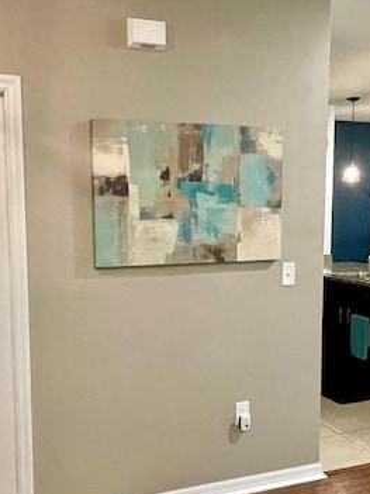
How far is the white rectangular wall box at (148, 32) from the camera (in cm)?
241.8
